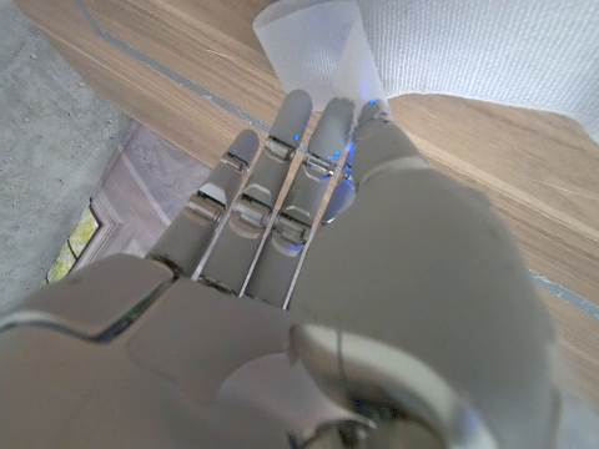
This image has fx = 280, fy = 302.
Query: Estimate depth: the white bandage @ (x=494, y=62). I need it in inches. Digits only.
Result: 4.9
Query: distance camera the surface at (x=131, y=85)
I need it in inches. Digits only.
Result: 15.4
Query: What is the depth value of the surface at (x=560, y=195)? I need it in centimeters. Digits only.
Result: 16.4
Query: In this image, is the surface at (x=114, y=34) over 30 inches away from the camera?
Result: no
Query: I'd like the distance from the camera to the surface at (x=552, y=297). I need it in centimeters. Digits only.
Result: 25.5
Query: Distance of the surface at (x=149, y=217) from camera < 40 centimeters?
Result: no
